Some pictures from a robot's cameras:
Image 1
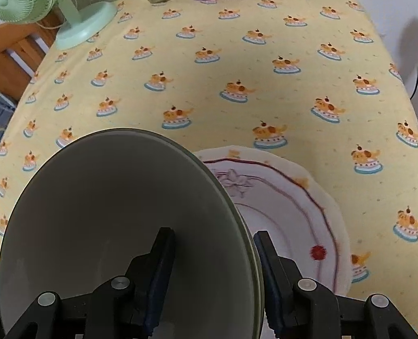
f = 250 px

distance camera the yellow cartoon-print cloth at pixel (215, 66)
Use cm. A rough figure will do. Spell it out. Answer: Thirty-three centimetres
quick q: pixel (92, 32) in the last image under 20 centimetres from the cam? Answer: No
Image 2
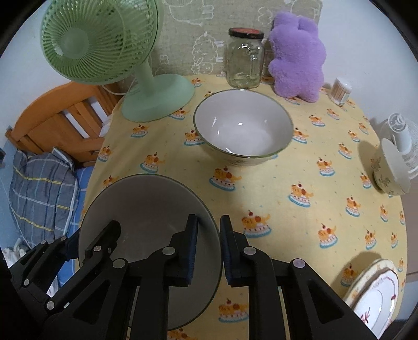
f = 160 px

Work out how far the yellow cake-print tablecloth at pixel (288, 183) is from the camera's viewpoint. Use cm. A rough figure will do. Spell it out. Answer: Twenty-two centimetres
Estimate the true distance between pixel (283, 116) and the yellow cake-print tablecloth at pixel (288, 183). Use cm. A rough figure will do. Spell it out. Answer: Ten centimetres
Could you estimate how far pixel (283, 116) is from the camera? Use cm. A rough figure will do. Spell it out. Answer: Nineteen centimetres
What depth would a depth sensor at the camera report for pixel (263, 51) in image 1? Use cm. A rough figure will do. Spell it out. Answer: Thirty-three centimetres
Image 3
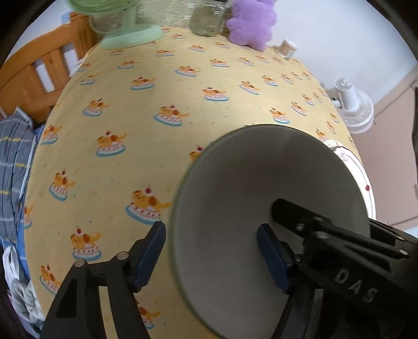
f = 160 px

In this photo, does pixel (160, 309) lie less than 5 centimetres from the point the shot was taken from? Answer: No
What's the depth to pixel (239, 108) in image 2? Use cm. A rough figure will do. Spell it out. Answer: Twenty-two centimetres
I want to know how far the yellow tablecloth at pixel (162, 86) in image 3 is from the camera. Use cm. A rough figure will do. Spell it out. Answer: Twenty centimetres
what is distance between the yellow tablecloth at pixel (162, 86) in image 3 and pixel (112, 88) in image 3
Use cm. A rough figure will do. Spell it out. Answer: Eight centimetres
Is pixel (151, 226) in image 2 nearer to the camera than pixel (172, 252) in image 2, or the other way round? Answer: Pixel (172, 252) in image 2
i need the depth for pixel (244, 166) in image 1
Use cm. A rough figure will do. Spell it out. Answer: Twenty-one centimetres
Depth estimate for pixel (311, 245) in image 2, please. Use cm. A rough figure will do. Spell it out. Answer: Seventeen centimetres
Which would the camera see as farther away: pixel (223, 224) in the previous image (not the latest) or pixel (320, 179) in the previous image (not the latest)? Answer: Pixel (320, 179) in the previous image (not the latest)
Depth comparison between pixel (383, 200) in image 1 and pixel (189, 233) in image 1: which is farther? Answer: Pixel (383, 200) in image 1
